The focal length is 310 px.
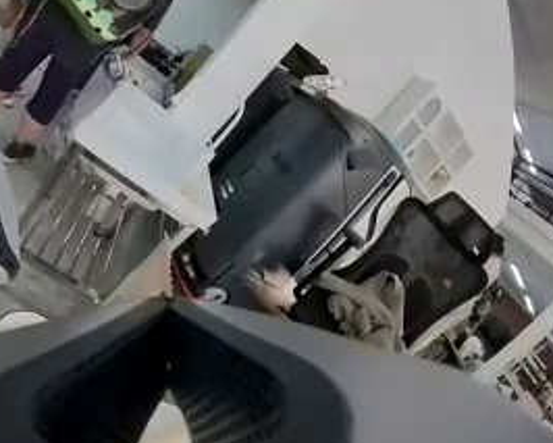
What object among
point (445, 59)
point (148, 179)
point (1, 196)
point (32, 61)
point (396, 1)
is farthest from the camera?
point (445, 59)

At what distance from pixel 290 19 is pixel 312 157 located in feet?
2.161

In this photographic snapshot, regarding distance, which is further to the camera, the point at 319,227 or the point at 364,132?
the point at 319,227

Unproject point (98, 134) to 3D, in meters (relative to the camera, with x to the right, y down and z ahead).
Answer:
(-0.463, -0.222, 0.717)

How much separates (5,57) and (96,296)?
1150mm

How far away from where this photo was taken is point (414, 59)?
261.0 cm

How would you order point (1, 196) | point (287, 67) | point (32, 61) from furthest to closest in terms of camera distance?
point (287, 67)
point (32, 61)
point (1, 196)

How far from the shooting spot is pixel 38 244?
3.832 feet

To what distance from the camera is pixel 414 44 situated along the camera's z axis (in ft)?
8.349

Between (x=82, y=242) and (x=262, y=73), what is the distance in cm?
117.6

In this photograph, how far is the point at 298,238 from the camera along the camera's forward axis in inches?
54.39

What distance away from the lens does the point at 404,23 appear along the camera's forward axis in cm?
242.4

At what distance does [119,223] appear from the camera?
4.835 feet

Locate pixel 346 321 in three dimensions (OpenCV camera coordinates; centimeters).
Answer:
(28.0, 39.1, 130.1)

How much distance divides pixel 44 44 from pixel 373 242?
5.700 ft

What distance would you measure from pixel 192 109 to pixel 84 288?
93.8cm

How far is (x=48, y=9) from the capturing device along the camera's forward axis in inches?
34.32

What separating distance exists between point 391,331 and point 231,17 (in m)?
4.318

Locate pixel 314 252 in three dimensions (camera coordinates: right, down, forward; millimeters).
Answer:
(169, 137, 1452)

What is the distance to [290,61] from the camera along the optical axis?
1836 millimetres

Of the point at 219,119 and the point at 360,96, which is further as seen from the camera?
the point at 360,96

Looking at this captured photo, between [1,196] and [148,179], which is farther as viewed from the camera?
[148,179]

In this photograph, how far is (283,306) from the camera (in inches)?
56.80
